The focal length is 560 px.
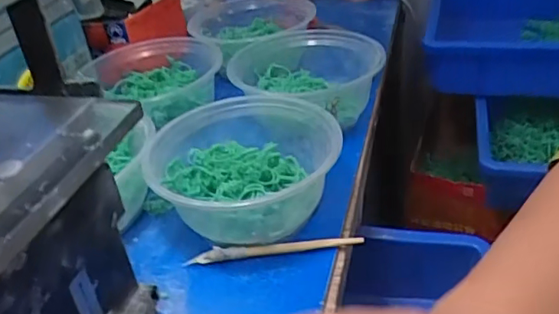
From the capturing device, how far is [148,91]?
0.514 m

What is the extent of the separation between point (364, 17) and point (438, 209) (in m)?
0.274

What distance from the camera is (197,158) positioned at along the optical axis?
16.45 inches

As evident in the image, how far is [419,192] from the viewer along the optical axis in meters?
0.763

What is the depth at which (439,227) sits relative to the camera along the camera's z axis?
0.767 metres

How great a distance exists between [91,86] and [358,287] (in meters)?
0.330

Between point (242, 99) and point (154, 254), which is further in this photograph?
point (242, 99)

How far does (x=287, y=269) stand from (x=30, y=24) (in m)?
0.211

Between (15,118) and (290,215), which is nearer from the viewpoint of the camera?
(15,118)

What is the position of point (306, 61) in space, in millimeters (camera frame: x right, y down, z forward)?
(26, -92, 538)

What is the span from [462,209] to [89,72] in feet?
1.609

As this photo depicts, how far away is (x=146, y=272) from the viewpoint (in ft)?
1.239

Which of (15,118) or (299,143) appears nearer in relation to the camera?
(15,118)

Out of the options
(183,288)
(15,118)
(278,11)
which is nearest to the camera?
(15,118)

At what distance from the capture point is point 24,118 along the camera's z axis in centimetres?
25.2

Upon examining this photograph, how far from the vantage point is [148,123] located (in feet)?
1.387

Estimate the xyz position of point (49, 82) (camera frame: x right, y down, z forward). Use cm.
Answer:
(-11.0, -3.6, 26.5)

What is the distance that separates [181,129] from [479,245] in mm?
257

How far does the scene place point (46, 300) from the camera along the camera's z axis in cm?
25.8

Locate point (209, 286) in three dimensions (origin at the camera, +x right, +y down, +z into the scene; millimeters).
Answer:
(-45, 84, 361)

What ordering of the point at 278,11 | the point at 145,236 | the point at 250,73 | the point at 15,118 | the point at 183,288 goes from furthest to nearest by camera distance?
the point at 278,11 → the point at 250,73 → the point at 145,236 → the point at 183,288 → the point at 15,118

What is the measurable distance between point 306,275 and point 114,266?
12.0 centimetres

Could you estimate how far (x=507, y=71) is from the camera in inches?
27.46
